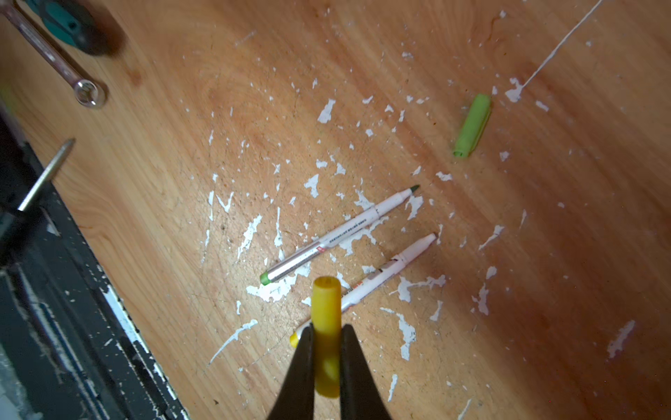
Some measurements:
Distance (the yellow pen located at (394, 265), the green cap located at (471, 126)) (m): 0.109
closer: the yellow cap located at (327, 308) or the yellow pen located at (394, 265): yellow cap
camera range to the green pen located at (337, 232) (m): 0.175
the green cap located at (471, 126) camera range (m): 0.169
